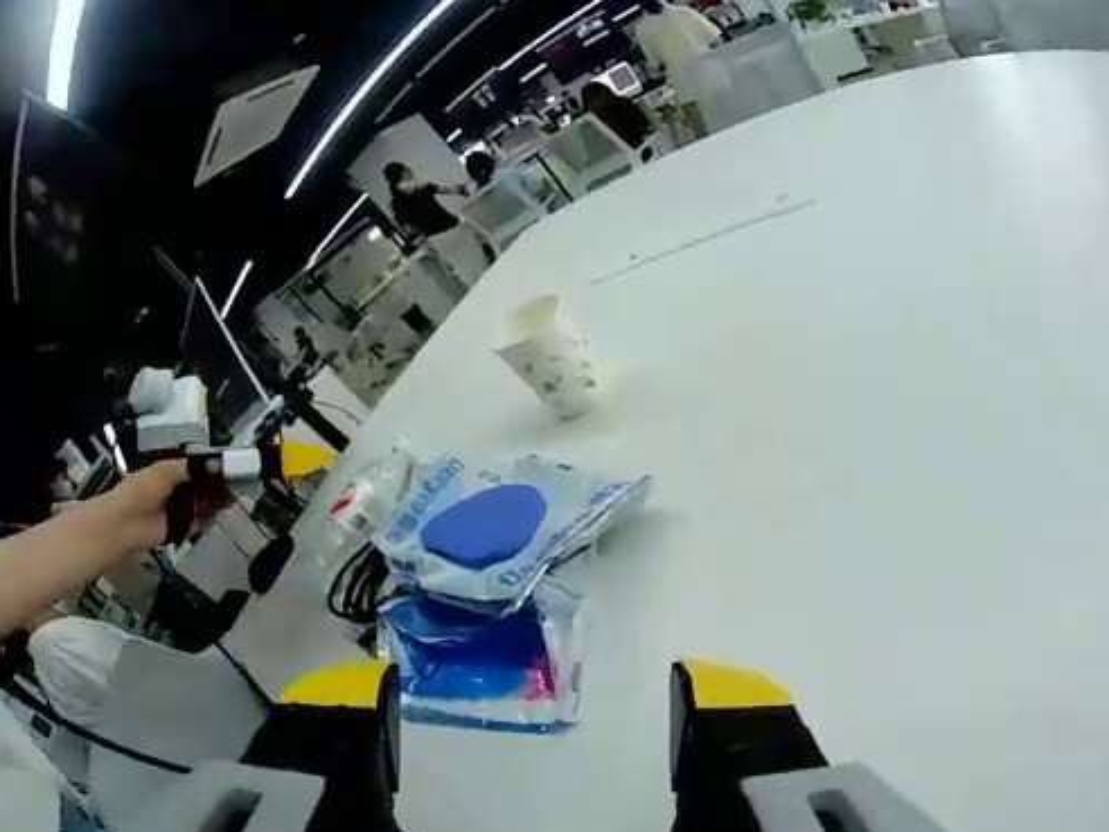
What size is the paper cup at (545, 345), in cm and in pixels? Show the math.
True span ≈ 9.7 cm
Opposite edges: (515, 312), (596, 400)
Span in the image = sqrt((596 - 515)^2 + (400 - 312)^2) = 120 px
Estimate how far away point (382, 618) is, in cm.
28.5
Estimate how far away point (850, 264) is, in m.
0.270
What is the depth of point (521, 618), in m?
0.219
